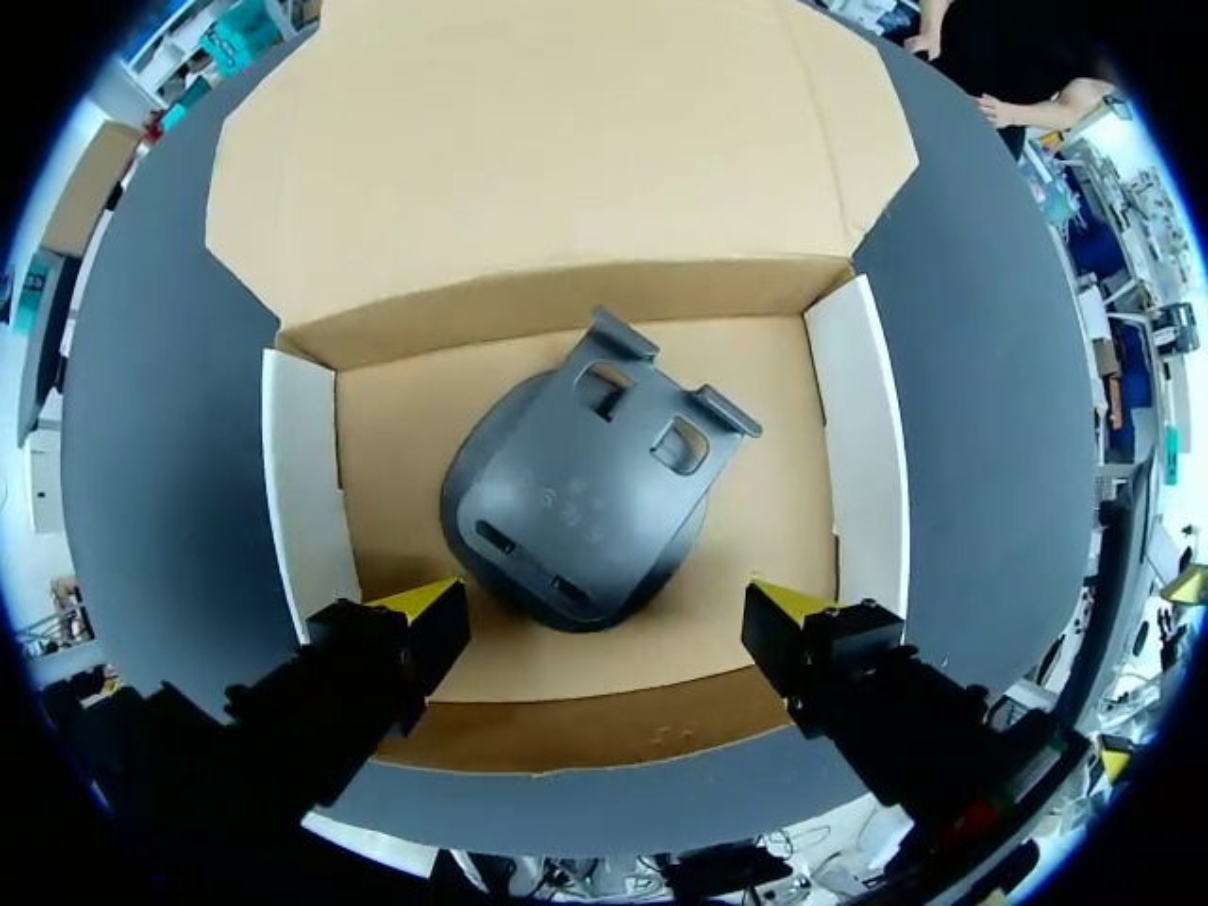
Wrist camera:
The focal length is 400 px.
Operator: Does the dark phone stand @ [584, 497] stretch wider than 40 mm?
Robot: yes
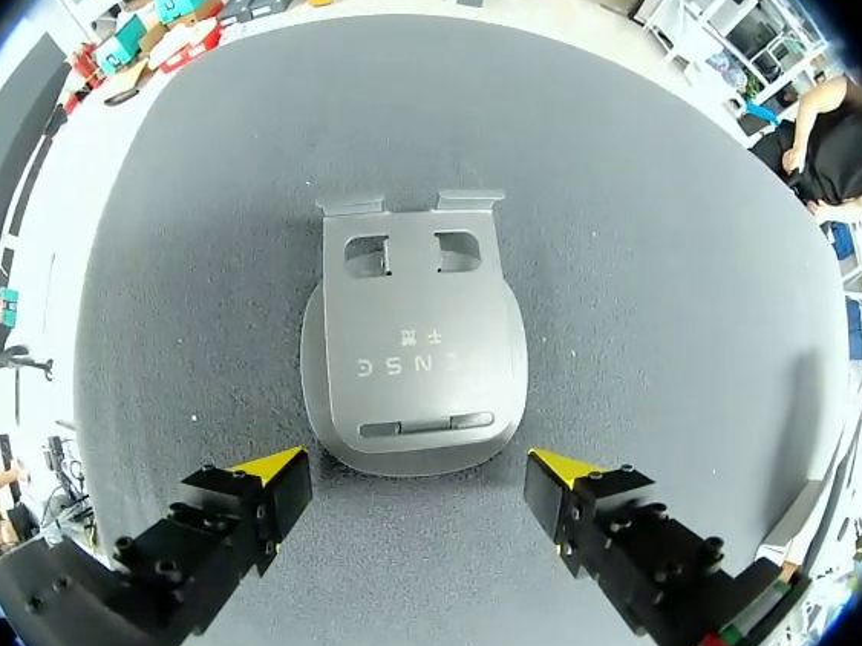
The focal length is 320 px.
Operator: Does the metal phone stand @ [414, 363] stretch wider than 64 mm?
Robot: yes
